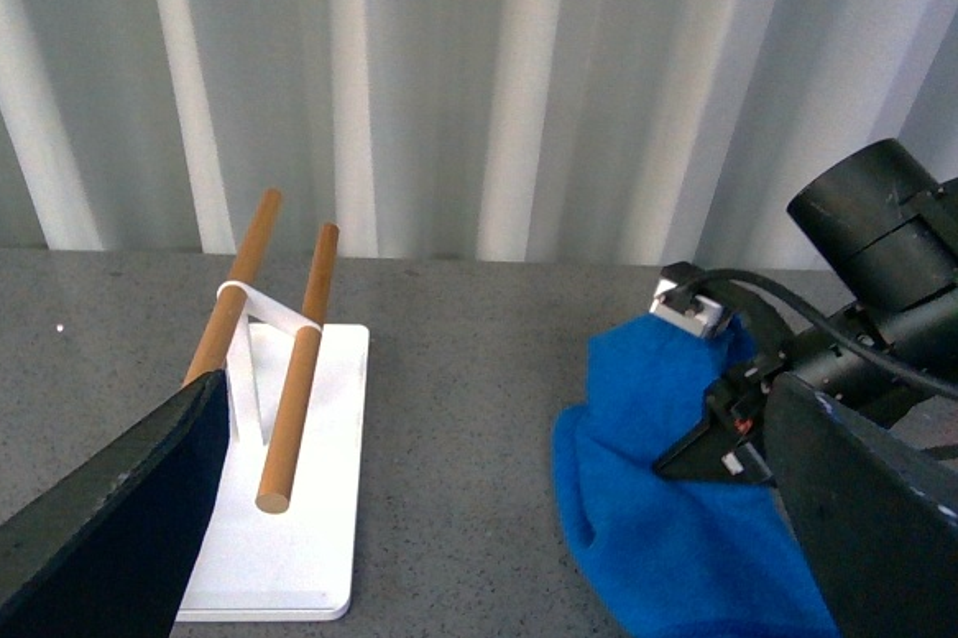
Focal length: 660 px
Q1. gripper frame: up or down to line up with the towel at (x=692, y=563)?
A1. Move down.

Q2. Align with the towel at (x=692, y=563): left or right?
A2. Right!

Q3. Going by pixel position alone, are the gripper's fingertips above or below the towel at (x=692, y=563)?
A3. In the photo, the gripper's fingertips are above the towel at (x=692, y=563).

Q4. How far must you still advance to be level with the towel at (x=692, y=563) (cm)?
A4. 14.9cm from the fingertips.

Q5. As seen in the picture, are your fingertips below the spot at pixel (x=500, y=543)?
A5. No.

